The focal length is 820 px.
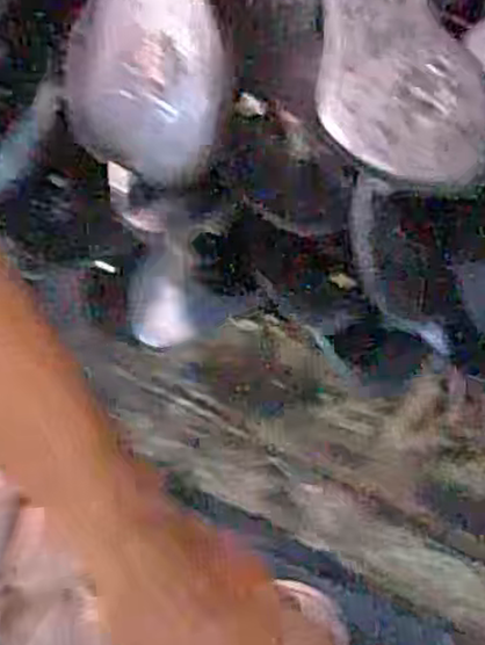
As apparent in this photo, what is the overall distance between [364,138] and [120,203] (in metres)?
0.175

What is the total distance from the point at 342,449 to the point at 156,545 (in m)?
0.150

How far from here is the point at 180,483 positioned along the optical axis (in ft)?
1.970

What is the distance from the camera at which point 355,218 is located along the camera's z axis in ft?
1.682

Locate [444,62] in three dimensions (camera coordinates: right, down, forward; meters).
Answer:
(0.119, -0.153, 0.472)

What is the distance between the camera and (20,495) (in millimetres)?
594

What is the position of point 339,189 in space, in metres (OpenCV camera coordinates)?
(0.061, -0.083, 0.508)

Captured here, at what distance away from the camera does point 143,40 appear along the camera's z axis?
0.506 m

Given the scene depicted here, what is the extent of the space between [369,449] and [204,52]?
11.56 inches

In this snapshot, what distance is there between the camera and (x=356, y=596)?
1.858 ft

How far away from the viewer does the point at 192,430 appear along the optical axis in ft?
1.988

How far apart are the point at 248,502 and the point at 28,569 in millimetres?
158

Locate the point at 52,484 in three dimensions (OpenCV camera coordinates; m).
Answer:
(-0.135, 0.116, 0.599)

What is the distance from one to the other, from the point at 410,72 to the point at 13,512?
39.9 centimetres

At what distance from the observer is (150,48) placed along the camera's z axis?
50.6cm

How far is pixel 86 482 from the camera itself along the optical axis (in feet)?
1.973

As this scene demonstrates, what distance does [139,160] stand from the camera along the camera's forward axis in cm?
53.1

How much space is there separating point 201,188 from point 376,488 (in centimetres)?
24.5
